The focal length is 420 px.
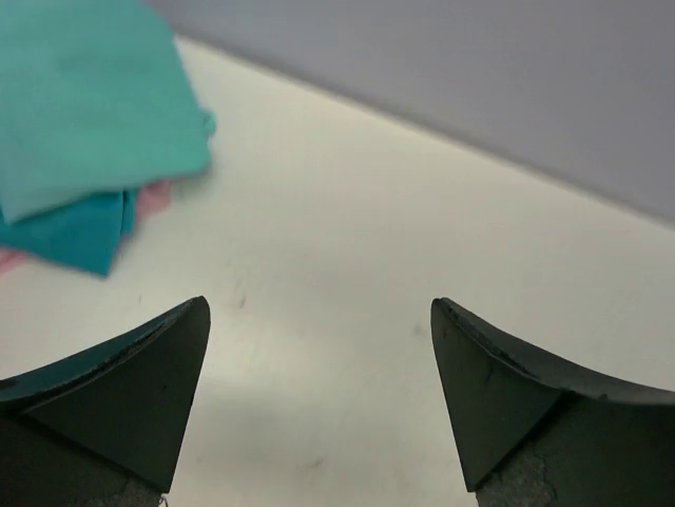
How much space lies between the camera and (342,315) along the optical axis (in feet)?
1.449

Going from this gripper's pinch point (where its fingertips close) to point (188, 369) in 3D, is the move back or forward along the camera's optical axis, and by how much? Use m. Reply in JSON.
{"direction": "back", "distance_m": 0.022}

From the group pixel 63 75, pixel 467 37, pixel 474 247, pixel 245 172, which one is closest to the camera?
pixel 63 75

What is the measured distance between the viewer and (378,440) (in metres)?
0.413

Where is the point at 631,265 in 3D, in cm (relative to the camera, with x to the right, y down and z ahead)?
(41.0, 1.0, 56.8)

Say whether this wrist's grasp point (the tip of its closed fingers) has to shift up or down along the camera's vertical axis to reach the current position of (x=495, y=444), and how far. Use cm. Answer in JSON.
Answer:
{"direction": "down", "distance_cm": 2.4}

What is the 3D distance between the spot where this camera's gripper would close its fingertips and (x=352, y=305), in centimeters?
30.1

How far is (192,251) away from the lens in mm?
422

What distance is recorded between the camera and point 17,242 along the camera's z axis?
1.132 ft

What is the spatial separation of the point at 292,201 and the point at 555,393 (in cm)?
41.7

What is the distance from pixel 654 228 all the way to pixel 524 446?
26.94 inches

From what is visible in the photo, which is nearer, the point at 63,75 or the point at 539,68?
the point at 63,75

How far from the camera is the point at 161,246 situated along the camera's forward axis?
415mm

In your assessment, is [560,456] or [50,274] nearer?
[560,456]

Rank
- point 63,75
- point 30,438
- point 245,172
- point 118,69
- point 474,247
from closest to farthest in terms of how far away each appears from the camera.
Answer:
point 30,438 < point 63,75 < point 118,69 < point 245,172 < point 474,247

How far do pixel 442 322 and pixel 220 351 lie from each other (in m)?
0.311

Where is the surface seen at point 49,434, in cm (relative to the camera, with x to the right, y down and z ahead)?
(-4.6, 2.9, 6.6)

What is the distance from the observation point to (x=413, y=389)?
43.8 centimetres

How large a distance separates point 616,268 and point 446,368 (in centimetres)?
55.2

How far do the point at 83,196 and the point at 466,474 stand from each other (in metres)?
0.372

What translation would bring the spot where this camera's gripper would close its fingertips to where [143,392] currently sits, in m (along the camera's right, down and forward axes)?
(-0.041, 0.015, -0.051)

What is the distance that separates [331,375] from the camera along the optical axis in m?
0.420

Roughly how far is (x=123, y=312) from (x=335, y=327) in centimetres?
20.7

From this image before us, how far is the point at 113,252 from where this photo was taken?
376 mm

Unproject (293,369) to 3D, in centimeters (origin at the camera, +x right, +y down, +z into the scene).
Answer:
(-4.1, 11.0, 41.3)

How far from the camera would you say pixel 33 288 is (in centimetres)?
37.5

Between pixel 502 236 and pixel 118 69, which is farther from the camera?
pixel 502 236
